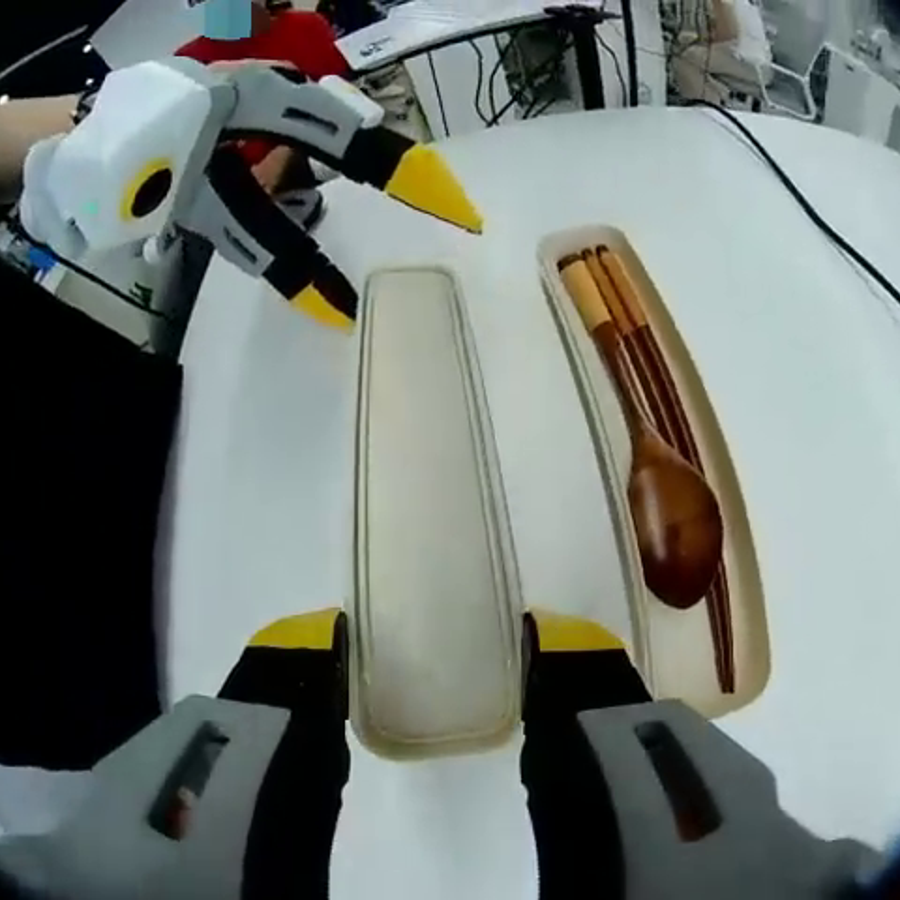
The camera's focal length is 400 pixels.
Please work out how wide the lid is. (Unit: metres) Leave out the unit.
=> 0.051
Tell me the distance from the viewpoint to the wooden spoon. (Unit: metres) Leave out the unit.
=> 0.136
